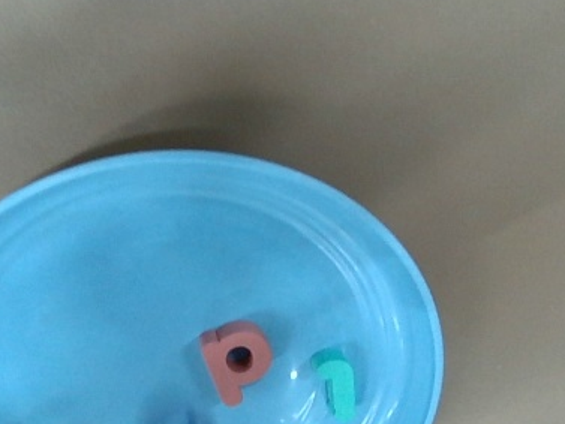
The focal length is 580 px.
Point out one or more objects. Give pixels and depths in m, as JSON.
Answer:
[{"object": "blue plate", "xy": [35, 322], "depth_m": 0.198}]

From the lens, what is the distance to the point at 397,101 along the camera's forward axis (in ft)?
0.688

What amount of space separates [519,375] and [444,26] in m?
0.160

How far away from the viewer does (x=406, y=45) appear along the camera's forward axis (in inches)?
8.01

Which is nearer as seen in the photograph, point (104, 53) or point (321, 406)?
point (104, 53)

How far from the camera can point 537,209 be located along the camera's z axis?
239 mm

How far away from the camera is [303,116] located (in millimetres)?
203

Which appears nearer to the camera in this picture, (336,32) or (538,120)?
(336,32)

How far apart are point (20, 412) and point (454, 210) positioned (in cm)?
18.4

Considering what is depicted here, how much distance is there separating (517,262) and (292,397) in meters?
0.107

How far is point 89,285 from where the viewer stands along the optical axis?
0.651ft

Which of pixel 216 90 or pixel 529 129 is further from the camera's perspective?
pixel 529 129

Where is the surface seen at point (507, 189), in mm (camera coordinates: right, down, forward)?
(85, -8, 233)

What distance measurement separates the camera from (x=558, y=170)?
235 millimetres

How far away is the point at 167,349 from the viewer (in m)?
0.215

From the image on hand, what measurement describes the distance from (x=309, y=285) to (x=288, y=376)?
0.139 ft

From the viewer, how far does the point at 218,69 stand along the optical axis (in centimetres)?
19.1

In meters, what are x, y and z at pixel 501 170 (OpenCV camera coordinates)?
(0.081, -0.015, 0.229)
